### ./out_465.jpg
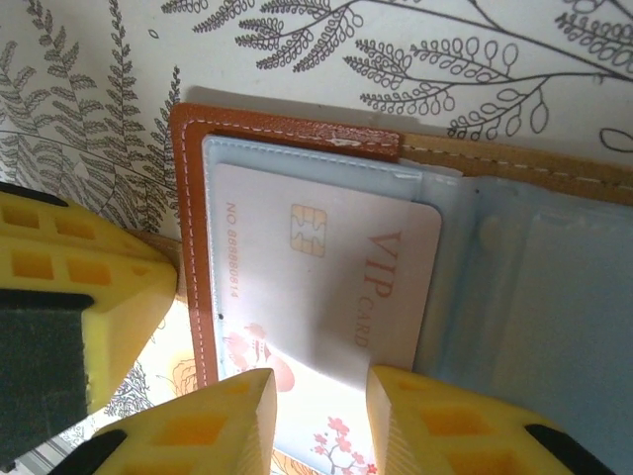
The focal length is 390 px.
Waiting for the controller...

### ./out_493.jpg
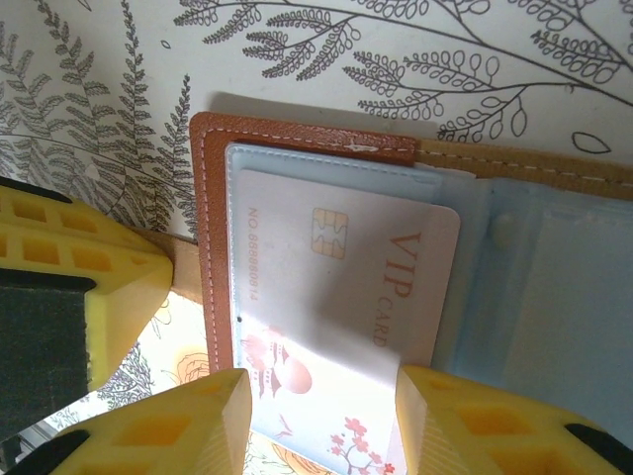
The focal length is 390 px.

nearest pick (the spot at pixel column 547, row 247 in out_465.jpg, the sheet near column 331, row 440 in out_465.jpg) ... the spot at pixel column 547, row 247 in out_465.jpg
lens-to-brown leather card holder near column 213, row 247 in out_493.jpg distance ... 11.0 cm
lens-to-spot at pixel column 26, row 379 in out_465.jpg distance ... 8.0 cm
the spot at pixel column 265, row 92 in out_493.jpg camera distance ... 9.4 cm
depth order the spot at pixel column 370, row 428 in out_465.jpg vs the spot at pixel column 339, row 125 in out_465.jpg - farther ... the spot at pixel column 370, row 428 in out_465.jpg
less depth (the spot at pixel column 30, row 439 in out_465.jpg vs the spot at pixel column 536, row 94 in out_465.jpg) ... the spot at pixel column 536, row 94 in out_465.jpg
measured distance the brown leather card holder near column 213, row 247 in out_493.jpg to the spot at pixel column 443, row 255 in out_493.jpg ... 6.4 cm
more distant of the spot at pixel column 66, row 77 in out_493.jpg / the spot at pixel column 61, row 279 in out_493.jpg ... the spot at pixel column 66, row 77 in out_493.jpg
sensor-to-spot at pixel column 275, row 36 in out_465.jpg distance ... 8.1 cm
